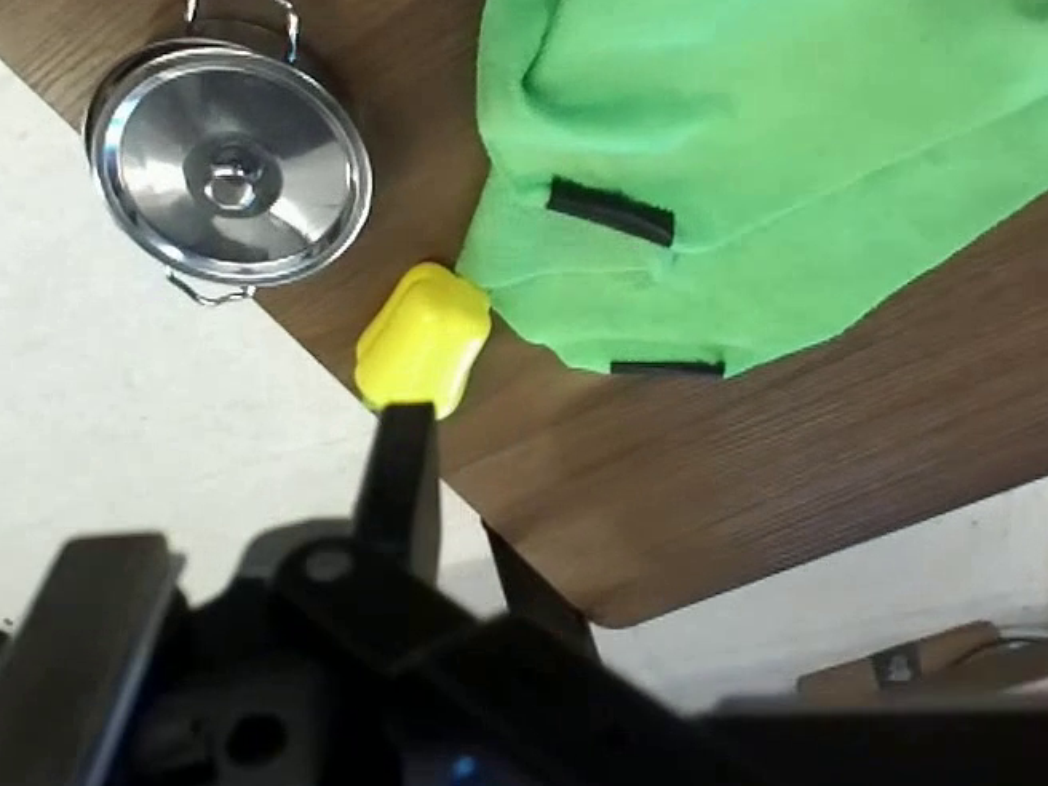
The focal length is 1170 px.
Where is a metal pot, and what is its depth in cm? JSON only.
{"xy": [224, 147], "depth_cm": 41.0}
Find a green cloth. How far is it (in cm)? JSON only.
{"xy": [828, 80], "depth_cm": 38.8}
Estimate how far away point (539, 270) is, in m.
0.46
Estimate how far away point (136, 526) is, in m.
1.65
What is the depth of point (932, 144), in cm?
39.6
